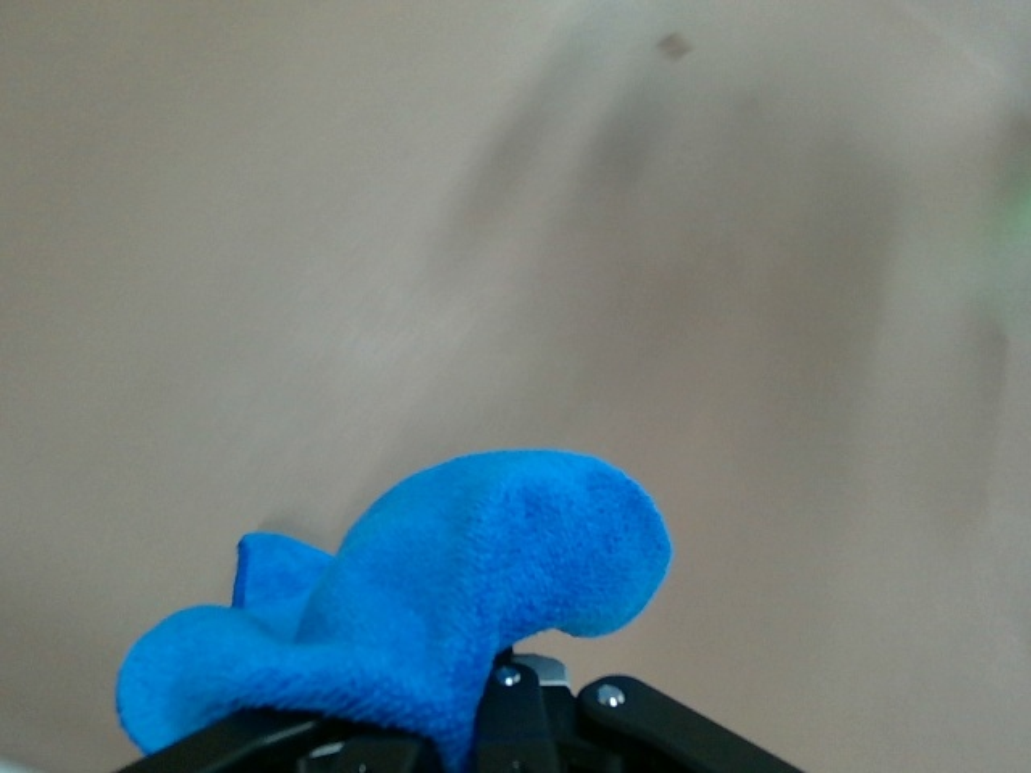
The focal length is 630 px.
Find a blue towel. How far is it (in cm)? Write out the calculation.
Position in the image: (492, 548)
Endpoints: (130, 735), (668, 536)
Apparent size = √((668 - 130)² + (735 - 536)²) = 574 px
True size ≈ 10.7 cm
Depth = focal length · true size / apparent size = 630 · 10.7 / 574 = 11.7 cm
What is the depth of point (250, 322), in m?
0.37
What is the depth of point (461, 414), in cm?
39.2
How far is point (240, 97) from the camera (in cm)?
41.6
